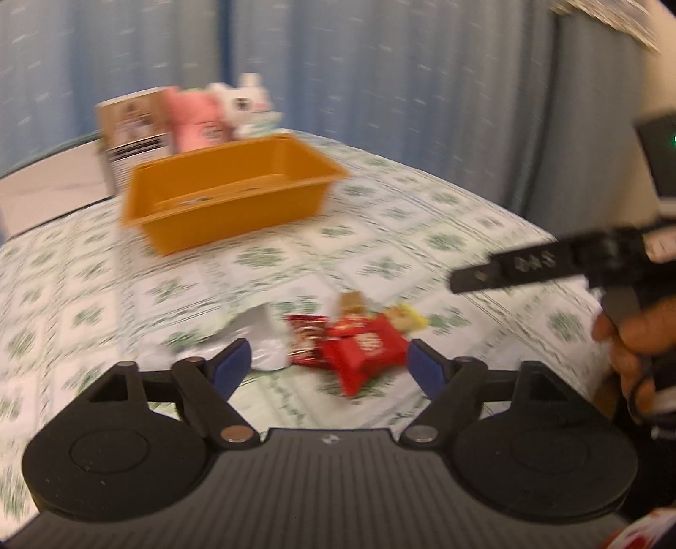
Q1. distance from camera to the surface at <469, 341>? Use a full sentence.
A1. The distance between the lens and the surface at <469, 341> is 237mm.

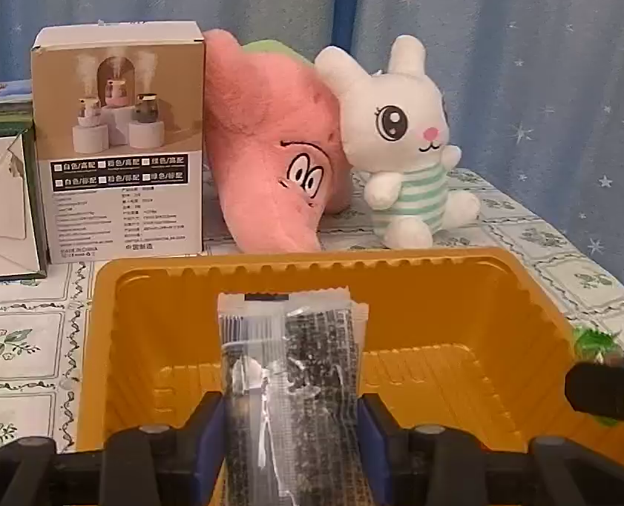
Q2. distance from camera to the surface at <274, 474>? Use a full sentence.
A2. The distance between the lens and the surface at <274, 474> is 136mm.

